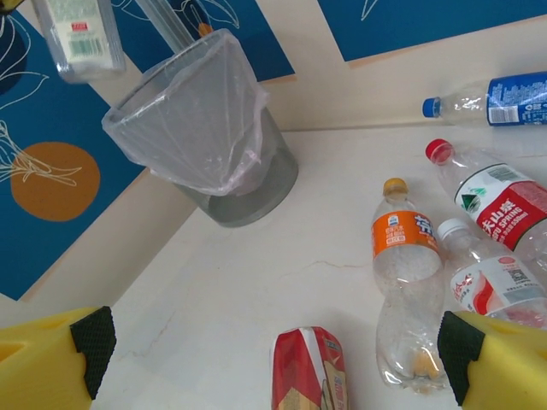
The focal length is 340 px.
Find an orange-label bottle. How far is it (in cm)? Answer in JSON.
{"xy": [406, 265], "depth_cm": 33.8}
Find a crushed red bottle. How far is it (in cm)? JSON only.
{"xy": [307, 367], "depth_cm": 31.3}
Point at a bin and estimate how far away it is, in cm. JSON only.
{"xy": [205, 129], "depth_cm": 49.5}
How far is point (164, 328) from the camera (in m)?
0.565
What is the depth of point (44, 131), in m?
0.653
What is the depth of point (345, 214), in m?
0.521
